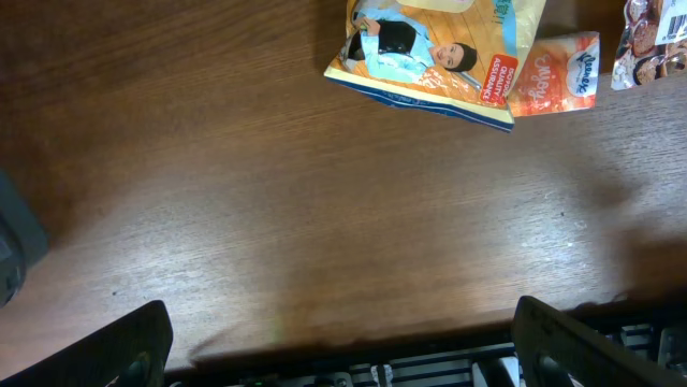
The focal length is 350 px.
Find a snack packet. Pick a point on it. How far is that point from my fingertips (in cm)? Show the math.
Where the fingertips would meet: at (340, 318), depth ≈ 9.5 cm
Snack packet: at (433, 55), depth ≈ 21.6 cm
Forward = object depth − fingertip depth = 21.6 − 9.5 = 12.1 cm
Right of the fingertips ≈ 5.6 cm
Down from the fingertips ≈ -12.0 cm
Straight-line distance = √(forward² + right² + down²) = √(12.1² + 5.6² + (-12.0)²) = 17.9 cm
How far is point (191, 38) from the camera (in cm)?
27.0
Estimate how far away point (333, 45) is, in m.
0.268
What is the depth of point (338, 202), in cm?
31.9
